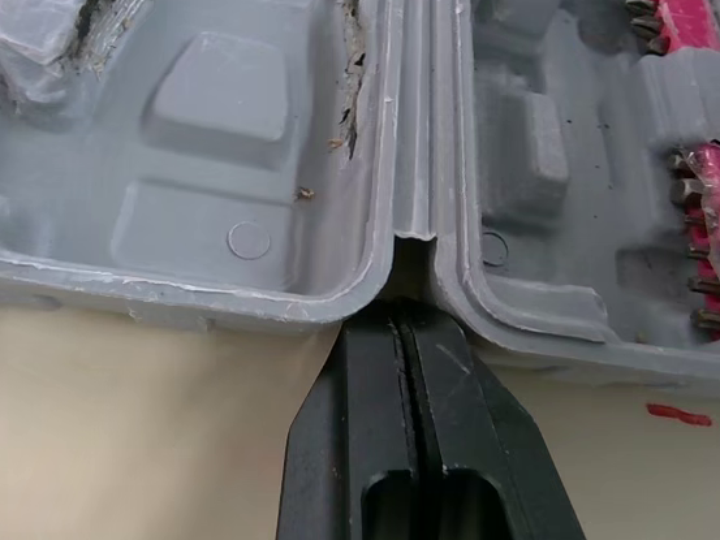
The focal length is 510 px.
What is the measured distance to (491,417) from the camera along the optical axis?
65 mm

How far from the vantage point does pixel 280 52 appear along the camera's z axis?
0.365 ft

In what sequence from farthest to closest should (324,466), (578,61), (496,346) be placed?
(578,61), (496,346), (324,466)

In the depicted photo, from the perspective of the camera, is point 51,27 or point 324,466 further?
point 51,27

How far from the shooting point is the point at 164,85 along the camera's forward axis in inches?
3.97

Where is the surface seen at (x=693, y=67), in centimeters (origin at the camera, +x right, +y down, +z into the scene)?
(8.1, -4.9, 12.4)

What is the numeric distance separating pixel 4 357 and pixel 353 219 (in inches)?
2.52

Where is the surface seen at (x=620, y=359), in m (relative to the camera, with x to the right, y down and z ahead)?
(0.044, 0.015, 0.088)

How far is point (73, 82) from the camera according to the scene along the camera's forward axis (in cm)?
9.5

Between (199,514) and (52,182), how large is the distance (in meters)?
0.065

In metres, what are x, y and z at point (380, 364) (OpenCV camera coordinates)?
(0.003, 0.014, 0.074)

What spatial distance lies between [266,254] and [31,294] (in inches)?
1.55

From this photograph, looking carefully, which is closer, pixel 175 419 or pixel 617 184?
pixel 175 419

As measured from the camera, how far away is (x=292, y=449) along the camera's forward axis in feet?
0.210

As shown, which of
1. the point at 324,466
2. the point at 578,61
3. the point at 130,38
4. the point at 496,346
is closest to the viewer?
the point at 324,466

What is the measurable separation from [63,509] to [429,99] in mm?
94

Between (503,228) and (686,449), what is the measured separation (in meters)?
0.058

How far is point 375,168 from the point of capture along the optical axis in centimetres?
9.0

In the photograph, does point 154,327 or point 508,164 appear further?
point 508,164

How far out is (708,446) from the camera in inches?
4.20

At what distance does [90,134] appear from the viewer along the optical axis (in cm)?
9.8

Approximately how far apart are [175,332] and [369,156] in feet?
0.155

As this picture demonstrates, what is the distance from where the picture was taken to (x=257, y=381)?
0.297 feet
